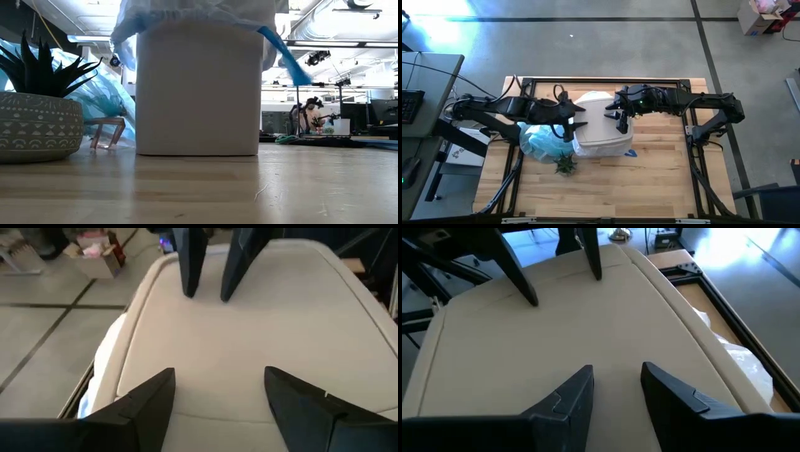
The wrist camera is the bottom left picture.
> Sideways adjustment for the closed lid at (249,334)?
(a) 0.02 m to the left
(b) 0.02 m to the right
(b)
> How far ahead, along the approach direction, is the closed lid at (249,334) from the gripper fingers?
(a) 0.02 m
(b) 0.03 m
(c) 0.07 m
(b)
